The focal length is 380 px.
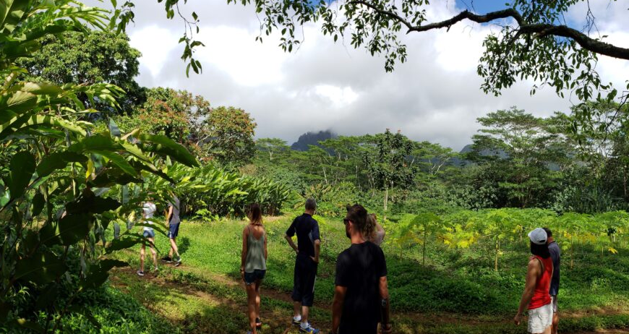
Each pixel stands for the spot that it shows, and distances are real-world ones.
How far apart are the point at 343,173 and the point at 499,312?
4158cm

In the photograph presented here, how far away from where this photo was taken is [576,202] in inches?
1011

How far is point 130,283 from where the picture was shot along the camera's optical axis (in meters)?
6.53

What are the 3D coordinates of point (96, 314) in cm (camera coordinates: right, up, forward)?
(-231, -158, 412)

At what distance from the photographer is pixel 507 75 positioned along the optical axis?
6380 millimetres

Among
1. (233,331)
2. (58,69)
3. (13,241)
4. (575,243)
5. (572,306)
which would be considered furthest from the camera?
(58,69)

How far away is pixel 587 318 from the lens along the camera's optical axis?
667 cm

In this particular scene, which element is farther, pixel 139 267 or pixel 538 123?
pixel 538 123

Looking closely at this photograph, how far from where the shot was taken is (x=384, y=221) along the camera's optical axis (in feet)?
45.1

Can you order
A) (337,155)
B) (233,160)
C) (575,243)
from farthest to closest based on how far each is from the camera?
(337,155), (233,160), (575,243)

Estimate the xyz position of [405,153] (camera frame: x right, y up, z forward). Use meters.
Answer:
(5.52, 0.79, 22.88)

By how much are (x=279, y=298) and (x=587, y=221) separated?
33.3 feet

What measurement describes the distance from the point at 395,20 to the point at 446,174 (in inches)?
1707

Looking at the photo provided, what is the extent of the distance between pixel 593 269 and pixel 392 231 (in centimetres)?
548

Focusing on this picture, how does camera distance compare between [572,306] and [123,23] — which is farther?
[572,306]

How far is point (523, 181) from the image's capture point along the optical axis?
31.6 m

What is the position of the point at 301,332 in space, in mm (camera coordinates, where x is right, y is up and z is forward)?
(-183, -2328, 5332)

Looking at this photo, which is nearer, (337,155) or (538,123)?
(538,123)

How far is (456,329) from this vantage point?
601 cm

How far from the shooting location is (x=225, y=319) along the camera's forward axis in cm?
554

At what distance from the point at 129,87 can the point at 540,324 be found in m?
23.4

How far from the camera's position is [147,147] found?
124cm

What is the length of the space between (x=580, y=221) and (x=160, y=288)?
11.8 m
